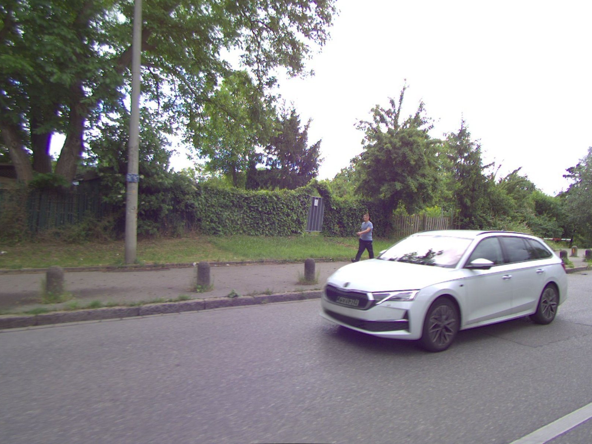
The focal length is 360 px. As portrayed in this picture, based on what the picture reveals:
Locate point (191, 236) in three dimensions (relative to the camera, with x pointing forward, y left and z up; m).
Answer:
(13.76, 3.97, -0.53)

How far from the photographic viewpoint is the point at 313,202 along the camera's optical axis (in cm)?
1831

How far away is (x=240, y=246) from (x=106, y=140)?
17.3 ft

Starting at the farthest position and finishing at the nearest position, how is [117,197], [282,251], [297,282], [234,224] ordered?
1. [234,224]
2. [282,251]
3. [117,197]
4. [297,282]

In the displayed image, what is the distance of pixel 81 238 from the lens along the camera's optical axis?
11.4m

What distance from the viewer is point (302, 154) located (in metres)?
33.4

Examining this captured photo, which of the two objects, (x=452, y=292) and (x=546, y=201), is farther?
(x=546, y=201)

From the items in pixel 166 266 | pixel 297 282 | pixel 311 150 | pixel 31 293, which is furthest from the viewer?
pixel 311 150

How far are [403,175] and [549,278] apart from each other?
14818 millimetres

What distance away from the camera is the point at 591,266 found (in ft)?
47.1

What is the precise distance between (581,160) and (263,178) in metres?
35.4

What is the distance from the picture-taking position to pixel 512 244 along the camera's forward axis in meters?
6.02

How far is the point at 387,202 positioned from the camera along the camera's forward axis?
21.4 metres

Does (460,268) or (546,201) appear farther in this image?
(546,201)

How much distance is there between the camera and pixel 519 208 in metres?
34.3

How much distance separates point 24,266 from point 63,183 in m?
2.95

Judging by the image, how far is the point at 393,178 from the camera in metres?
21.5

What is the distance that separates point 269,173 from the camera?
34.0 metres

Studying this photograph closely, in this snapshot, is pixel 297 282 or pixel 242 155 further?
pixel 242 155

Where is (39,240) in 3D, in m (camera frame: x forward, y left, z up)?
(10.67, 7.55, -0.52)

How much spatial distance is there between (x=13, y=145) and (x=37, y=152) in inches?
53.7

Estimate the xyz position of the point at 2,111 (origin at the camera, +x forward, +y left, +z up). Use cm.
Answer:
(1004, 810, 293)

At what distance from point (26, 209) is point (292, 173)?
24.5 meters
